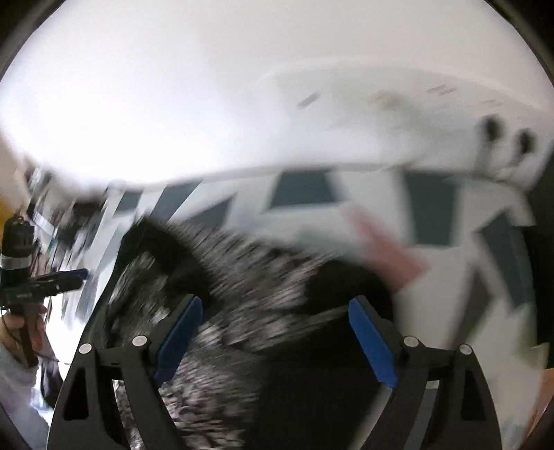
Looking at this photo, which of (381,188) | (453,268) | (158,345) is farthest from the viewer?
(381,188)

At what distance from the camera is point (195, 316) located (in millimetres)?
101

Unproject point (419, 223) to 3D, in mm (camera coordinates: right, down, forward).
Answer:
(176, -16, 214)

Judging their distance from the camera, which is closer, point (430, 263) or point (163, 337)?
point (163, 337)

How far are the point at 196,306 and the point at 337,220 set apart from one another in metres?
0.199

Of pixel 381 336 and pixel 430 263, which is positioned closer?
pixel 381 336

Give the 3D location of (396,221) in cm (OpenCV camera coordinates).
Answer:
(14.7, -1.9, 22.7)

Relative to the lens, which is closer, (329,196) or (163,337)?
(163,337)

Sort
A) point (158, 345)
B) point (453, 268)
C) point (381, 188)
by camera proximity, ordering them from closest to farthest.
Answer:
point (158, 345) → point (453, 268) → point (381, 188)

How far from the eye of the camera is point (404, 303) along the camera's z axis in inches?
7.12

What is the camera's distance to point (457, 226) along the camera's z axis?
193 mm

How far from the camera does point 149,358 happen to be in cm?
6.0

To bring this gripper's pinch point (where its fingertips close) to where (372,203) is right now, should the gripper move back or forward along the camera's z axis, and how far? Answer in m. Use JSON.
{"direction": "forward", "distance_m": 0.120}

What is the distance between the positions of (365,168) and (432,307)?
0.207m

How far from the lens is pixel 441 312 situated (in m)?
0.160

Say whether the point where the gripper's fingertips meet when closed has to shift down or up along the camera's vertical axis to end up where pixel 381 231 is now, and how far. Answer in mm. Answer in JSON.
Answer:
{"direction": "up", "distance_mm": 43}

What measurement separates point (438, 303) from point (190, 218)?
0.373 meters

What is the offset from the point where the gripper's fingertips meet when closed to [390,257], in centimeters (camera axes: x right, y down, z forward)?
(12.7, -1.3, 8.0)

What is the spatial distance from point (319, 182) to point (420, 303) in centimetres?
20.5

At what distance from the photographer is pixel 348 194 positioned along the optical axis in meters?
0.266

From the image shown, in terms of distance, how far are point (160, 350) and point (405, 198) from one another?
0.290 metres

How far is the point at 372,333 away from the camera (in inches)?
3.19

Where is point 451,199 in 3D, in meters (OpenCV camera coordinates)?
(0.240, -0.050, 0.211)

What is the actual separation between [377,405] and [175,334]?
7.04 inches

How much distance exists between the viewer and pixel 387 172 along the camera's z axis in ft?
0.865

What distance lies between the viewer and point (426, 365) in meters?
0.052

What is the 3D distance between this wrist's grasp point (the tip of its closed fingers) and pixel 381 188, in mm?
214
